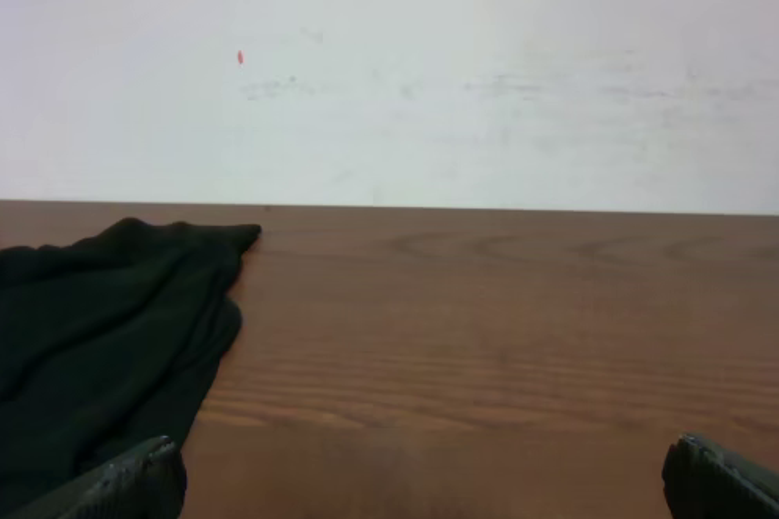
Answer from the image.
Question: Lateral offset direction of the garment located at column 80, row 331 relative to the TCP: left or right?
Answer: left

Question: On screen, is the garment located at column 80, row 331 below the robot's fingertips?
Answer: no

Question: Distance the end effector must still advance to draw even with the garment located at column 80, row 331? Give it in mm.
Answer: 225

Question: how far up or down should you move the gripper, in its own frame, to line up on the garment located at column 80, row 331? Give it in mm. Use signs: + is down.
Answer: 110

